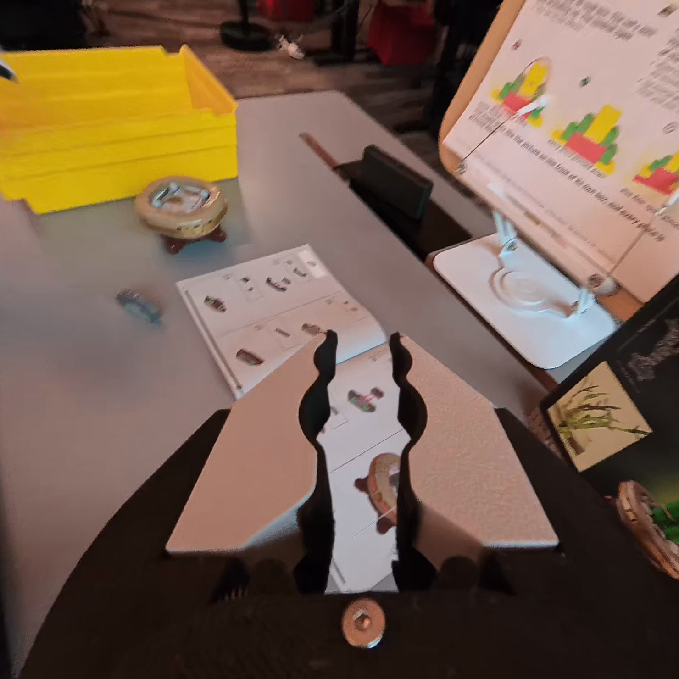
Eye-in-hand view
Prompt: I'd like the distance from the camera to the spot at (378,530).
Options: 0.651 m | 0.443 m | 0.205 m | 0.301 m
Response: 0.301 m

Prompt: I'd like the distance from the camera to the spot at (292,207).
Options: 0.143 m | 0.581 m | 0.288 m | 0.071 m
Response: 0.581 m

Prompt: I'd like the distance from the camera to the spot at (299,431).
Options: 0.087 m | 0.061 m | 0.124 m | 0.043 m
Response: 0.087 m

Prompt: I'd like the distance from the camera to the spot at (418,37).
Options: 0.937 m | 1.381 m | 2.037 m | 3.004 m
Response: 3.004 m

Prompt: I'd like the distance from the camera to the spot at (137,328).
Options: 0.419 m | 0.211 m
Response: 0.419 m

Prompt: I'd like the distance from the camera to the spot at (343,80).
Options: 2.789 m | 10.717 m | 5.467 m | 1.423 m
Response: 2.789 m

